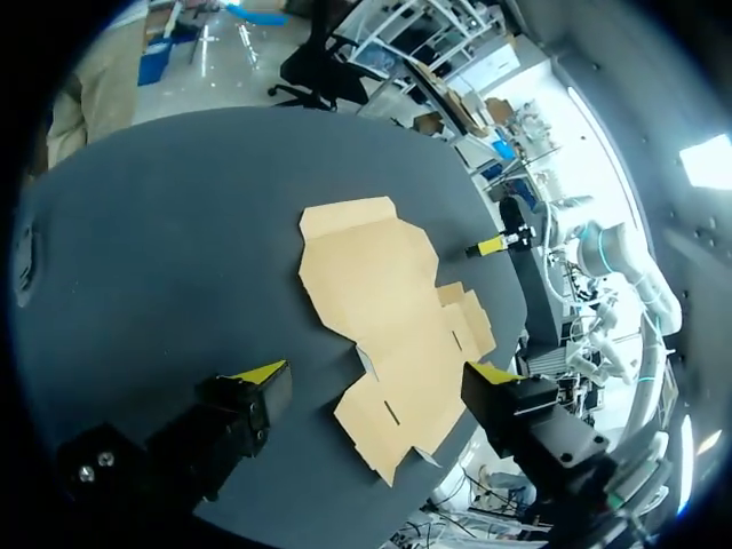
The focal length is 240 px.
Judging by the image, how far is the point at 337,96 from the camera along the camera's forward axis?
3.538 ft

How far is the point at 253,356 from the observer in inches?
8.25

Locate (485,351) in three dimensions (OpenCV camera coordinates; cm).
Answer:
(22.4, 14.2, 44.7)

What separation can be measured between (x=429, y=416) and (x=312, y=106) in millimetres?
1701

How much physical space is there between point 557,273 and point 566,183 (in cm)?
301.9

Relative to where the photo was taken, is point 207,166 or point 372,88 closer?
point 207,166

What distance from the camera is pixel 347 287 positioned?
30.4 centimetres

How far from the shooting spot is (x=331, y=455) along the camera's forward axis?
21.9cm

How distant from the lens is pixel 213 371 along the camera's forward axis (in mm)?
179

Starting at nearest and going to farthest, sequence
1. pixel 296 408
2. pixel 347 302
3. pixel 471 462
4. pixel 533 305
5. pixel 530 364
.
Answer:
1. pixel 296 408
2. pixel 347 302
3. pixel 533 305
4. pixel 471 462
5. pixel 530 364

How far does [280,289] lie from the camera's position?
250mm

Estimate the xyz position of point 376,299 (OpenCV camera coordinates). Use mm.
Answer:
(0, 22, 329)

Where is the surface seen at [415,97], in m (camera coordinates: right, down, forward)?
(0.586, -2.787, 2.810)

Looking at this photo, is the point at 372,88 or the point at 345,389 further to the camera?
the point at 372,88

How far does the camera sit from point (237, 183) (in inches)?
9.67

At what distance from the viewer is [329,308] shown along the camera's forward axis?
274 millimetres

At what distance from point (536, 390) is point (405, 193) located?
44.1cm

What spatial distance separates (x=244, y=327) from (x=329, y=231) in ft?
0.548

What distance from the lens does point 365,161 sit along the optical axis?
40.9cm

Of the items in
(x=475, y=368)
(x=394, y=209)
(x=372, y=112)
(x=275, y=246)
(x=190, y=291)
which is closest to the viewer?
(x=475, y=368)

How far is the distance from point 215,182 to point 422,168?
470 millimetres

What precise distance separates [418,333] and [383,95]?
3.074m

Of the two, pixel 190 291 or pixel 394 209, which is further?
pixel 394 209
